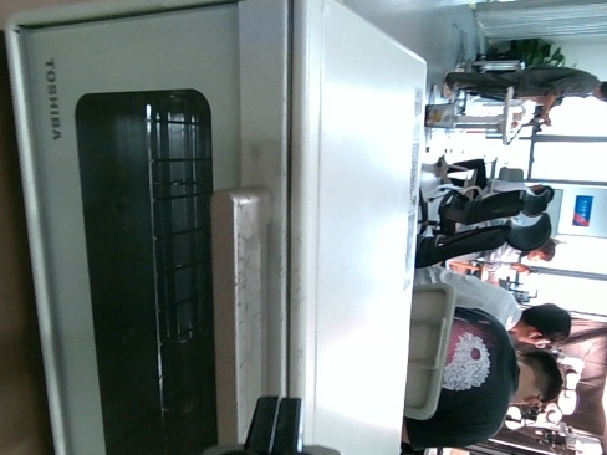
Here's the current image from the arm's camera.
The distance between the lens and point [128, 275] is 10 inches.
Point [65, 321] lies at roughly 11 inches from the camera.
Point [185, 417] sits 10 inches from the camera.
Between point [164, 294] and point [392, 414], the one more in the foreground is point [164, 294].
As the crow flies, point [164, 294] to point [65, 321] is 3 inches.
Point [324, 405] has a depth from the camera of 9 inches.
